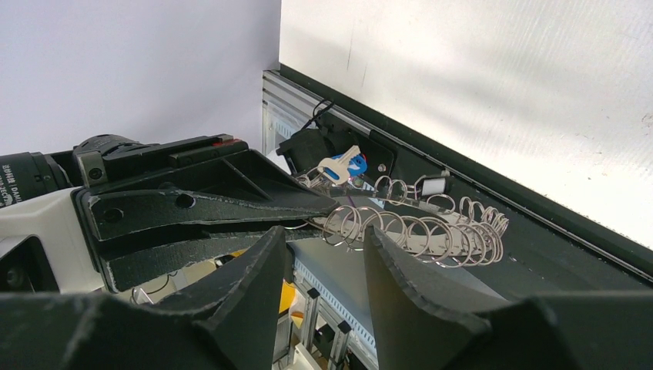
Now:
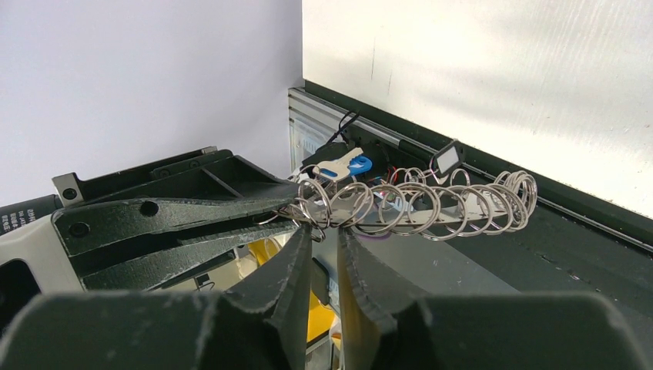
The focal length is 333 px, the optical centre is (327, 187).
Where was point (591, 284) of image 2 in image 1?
[524, 264]
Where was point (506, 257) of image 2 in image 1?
hidden
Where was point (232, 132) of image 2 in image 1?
[204, 110]
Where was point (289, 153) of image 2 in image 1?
[260, 134]
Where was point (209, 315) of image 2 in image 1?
on the gripper
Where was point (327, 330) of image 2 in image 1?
[287, 309]
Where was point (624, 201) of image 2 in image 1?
[555, 196]
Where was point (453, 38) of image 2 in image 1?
[426, 40]
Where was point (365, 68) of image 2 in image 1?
[341, 59]
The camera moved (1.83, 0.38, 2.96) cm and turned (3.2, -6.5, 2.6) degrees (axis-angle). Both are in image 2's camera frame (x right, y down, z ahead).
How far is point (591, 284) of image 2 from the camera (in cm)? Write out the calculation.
Match in image 1: (524, 264)
Lens distortion: small
With the camera's turn undone = (524, 264) rotated by (-3.2, 6.5, -2.6) degrees = (587, 280)
Shift in x = 587 - 591 = -4 px, too small to triangulate
Depth by eye ≈ 36.7 cm
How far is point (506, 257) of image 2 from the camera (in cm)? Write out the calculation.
Match in image 1: hidden, so can't triangulate
Depth by eye ≈ 44.2 cm
